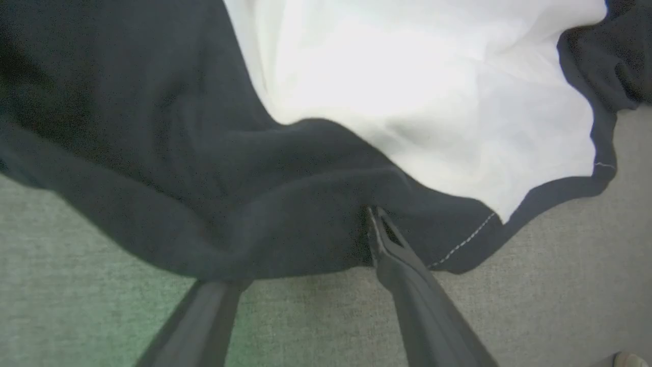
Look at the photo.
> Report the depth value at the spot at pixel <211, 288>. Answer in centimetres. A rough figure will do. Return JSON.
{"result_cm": 7}
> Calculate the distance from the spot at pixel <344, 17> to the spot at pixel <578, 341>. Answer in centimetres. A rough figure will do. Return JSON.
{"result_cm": 22}
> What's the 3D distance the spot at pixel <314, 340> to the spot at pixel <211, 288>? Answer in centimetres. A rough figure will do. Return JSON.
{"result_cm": 5}
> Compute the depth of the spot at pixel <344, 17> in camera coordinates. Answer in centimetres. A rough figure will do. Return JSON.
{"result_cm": 11}
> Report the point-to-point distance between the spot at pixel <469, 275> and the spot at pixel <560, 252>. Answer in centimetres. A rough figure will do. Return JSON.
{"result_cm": 7}
